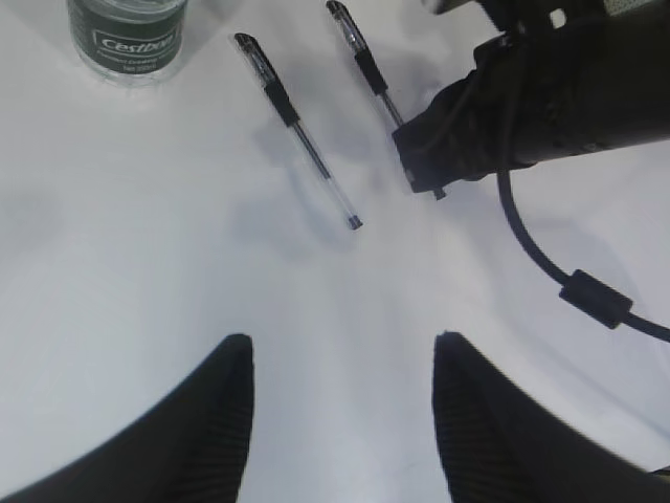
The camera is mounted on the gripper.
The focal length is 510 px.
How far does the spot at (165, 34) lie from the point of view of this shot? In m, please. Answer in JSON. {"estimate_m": 0.266}
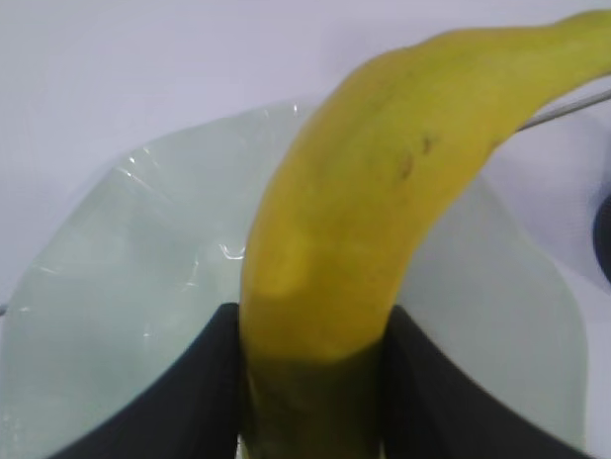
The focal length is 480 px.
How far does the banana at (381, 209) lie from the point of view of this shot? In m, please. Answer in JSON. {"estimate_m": 0.092}
